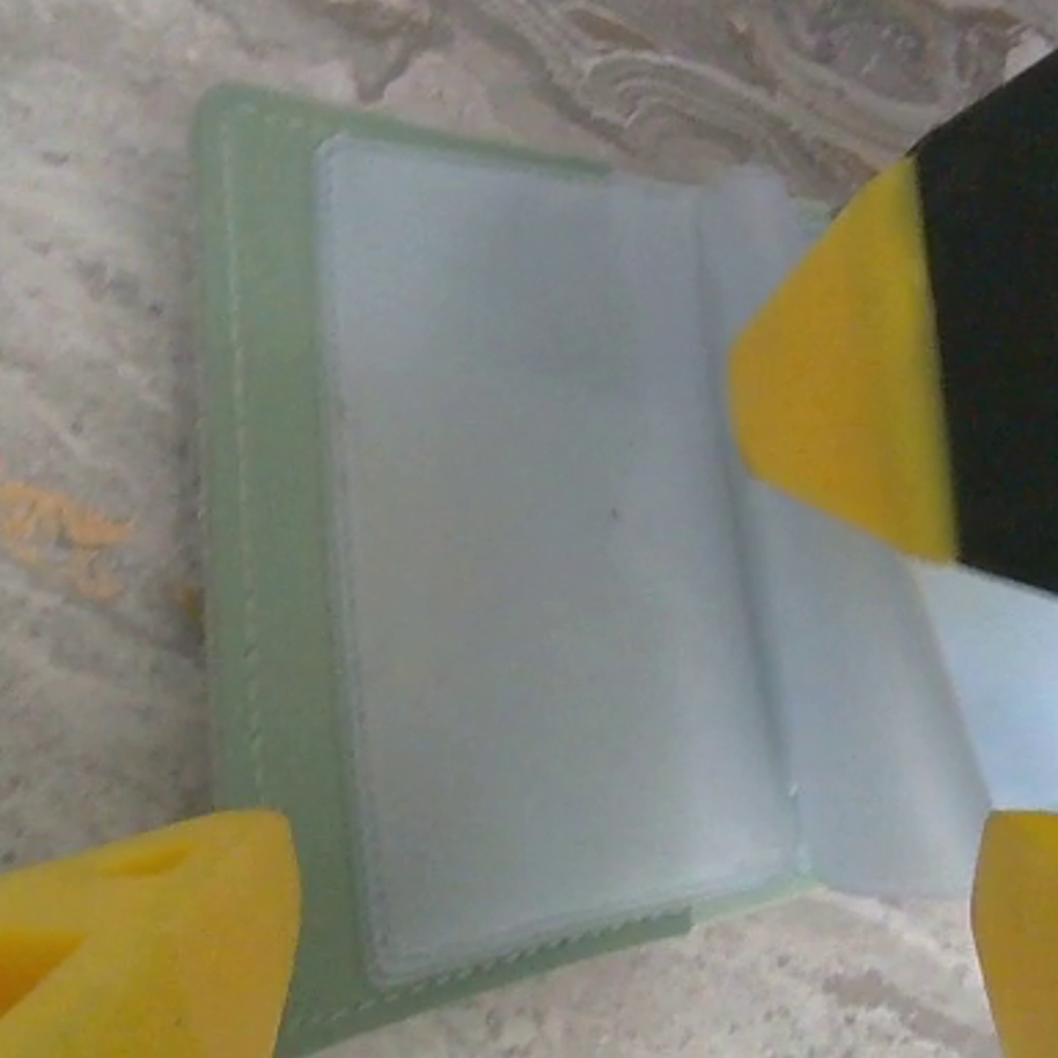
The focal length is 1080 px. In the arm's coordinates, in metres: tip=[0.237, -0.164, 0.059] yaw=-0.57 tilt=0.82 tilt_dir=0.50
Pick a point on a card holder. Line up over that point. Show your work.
Card holder: at (278, 630)
Where the gripper would land: (479, 835)
Gap right in the image ≈ -0.025 m
Gap up in the image ≈ 0.023 m
Image right, in the arm's axes = (cos(yaw), sin(yaw)) = (cos(-0.57), sin(-0.57)) = (0.842, -0.540)
Image up, in the arm's axes = (-sin(yaw), cos(yaw)) = (0.540, 0.842)
Move = gap right × image right + gap up × image up = -0.025 × (0.842, -0.540) + 0.023 × (0.540, 0.842) = (-0.009, 0.033) m
Goal = tip + move = (0.237, -0.164) + (-0.009, 0.033) = (0.228, -0.131) m
Distance to move = √((-0.009)² + 0.033²) = 0.034 m
Lined up to begin with (within 0.02 m)? 0.034 ≥ 0.02, so no
